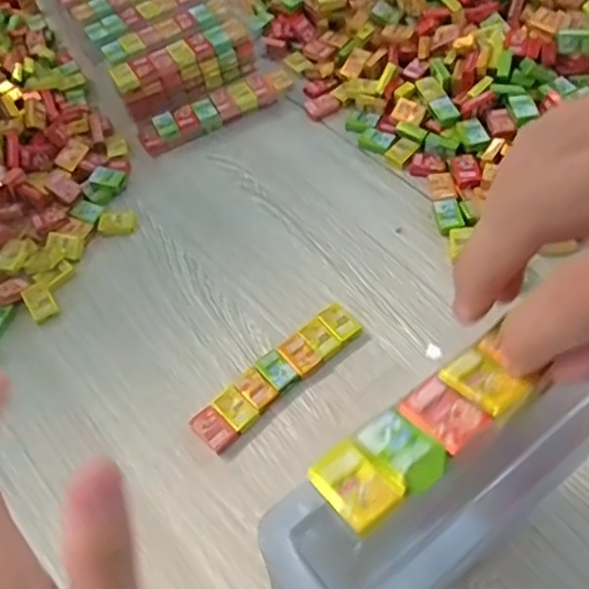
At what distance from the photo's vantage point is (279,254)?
45.0 centimetres

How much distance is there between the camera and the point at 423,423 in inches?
7.31

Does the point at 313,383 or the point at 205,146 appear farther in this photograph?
the point at 205,146

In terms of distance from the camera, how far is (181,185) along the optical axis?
0.500m

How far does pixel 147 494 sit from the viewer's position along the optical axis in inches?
14.09

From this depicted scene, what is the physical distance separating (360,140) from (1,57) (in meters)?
0.330

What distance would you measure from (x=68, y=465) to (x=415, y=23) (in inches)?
17.90

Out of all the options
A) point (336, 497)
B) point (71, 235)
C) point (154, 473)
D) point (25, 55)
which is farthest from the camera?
point (25, 55)

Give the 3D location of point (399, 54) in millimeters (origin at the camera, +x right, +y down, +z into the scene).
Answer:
(90, -206, 538)

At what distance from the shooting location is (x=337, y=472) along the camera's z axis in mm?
181

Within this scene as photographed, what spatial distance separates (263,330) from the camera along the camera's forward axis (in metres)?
0.414

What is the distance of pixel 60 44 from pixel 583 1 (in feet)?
1.611

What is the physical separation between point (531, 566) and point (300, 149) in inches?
13.48

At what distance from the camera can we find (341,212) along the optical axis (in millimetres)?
468

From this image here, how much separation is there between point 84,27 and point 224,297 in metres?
0.315

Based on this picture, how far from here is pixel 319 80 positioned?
0.549m

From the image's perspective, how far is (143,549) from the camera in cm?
34.0

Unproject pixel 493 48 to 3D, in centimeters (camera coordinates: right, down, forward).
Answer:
(16.0, -19.9, 50.5)

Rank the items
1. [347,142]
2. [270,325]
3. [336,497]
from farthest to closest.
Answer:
[347,142], [270,325], [336,497]

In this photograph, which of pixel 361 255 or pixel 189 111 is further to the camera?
pixel 189 111

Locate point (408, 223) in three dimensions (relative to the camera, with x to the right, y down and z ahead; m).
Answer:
(0.083, -0.052, 0.455)

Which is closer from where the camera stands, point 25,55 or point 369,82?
point 369,82

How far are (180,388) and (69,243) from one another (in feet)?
0.487
